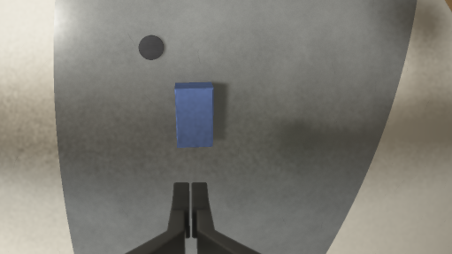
Where's the block relative to you, gripper frame, all three ways? (in centimeters)
Answer:
The block is 0.3 cm right, 0.9 cm up and 8.5 cm forward.
Where's the coin relative to you, gripper frame, all three ways? (in centimeters)
Answer:
The coin is 2.8 cm left, 5.6 cm up and 10.0 cm forward.
Where's the surface at (76, 118) relative to you, gripper frame, all three ways? (in centimeters)
Answer:
The surface at (76, 118) is 9.3 cm left, 0.1 cm up and 10.1 cm forward.
Where's the surface at (217, 213) relative to you, gripper frame, all three ways? (in centimeters)
Answer:
The surface at (217, 213) is 2.7 cm right, 10.2 cm down and 10.6 cm forward.
